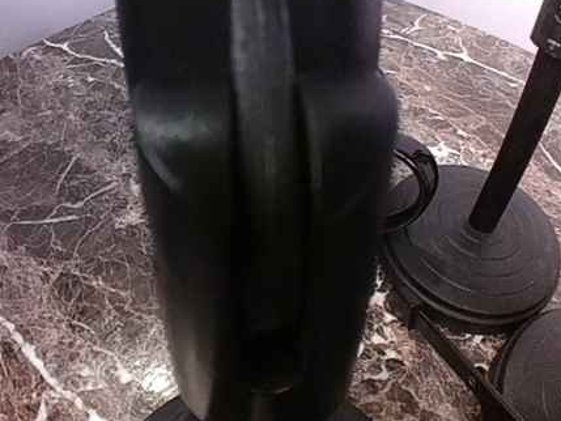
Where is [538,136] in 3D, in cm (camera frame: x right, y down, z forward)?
(11.5, -3.1, 17.5)

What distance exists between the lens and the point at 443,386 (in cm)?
19.0

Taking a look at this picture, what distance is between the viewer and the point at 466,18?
0.480m

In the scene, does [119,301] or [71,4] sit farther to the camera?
[71,4]

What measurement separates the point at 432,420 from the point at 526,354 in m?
0.053

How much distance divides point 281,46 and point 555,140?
0.355 meters

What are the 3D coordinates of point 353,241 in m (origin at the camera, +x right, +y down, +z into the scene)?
(0.008, 0.003, 0.049)

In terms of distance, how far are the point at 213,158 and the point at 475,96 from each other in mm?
366

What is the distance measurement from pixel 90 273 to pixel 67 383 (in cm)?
6.3

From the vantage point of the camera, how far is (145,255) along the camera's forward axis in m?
0.235

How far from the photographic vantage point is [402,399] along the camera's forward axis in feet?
0.610

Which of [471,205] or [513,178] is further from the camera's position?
[471,205]

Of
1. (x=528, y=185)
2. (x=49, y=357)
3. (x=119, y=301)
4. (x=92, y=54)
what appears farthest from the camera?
(x=92, y=54)

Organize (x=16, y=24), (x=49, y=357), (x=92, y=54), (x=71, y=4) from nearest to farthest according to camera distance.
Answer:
(x=49, y=357) → (x=92, y=54) → (x=16, y=24) → (x=71, y=4)

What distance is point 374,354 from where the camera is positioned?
0.202 m

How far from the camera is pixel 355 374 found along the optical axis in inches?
7.67

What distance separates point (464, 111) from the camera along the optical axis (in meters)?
0.335

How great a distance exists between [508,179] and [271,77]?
0.187m

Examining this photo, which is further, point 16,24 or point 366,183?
point 16,24

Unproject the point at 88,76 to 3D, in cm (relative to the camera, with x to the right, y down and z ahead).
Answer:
(-16.9, -11.6, 35.7)

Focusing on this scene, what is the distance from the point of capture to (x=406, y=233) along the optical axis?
0.228 m

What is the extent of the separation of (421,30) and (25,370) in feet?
1.499

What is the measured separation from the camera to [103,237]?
0.794 ft
